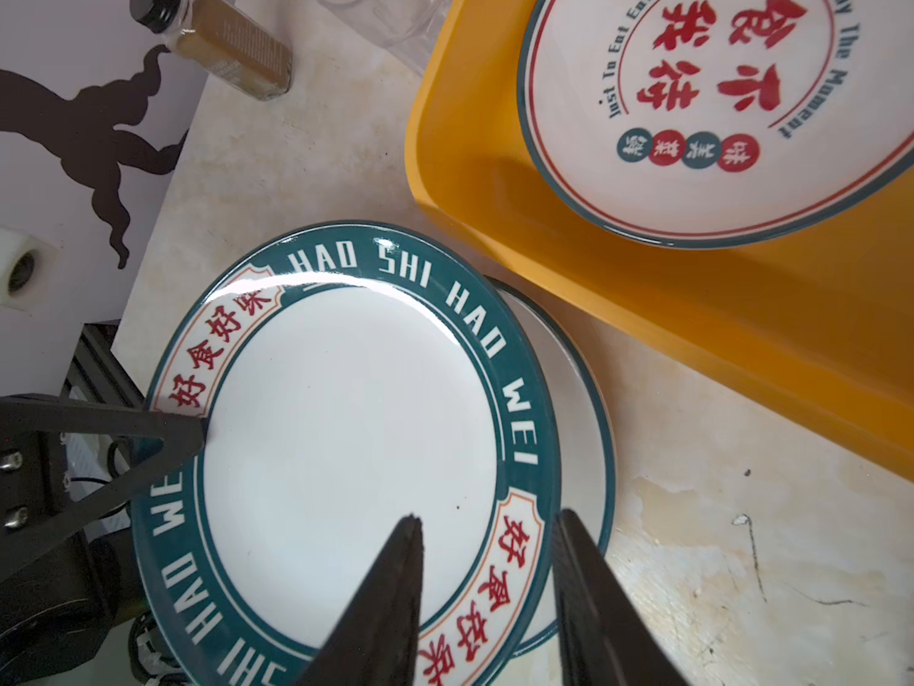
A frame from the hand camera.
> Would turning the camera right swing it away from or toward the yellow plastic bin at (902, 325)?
toward
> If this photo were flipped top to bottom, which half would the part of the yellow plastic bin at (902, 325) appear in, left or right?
right
